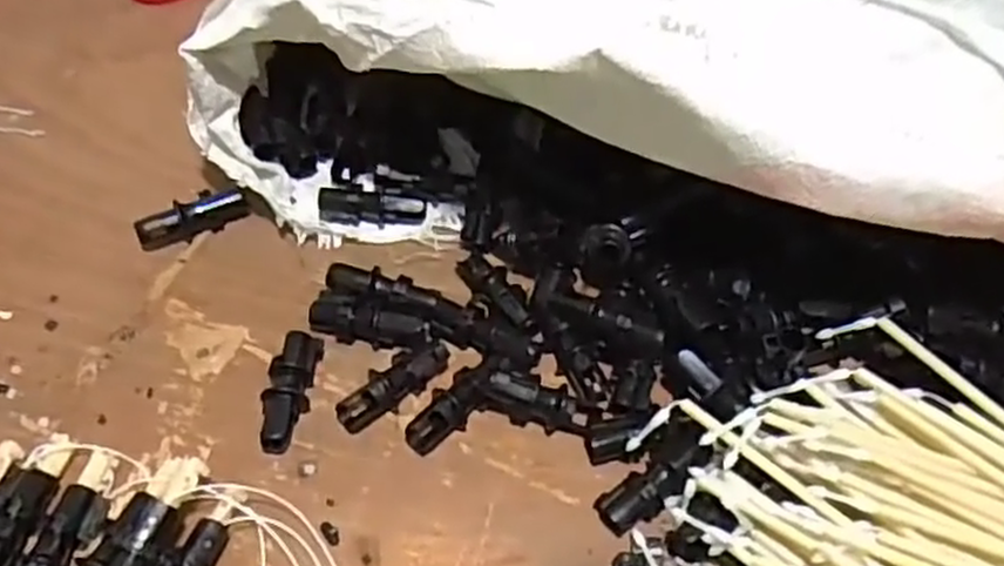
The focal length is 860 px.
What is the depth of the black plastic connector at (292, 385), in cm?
47.1
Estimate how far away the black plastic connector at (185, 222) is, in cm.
53.2
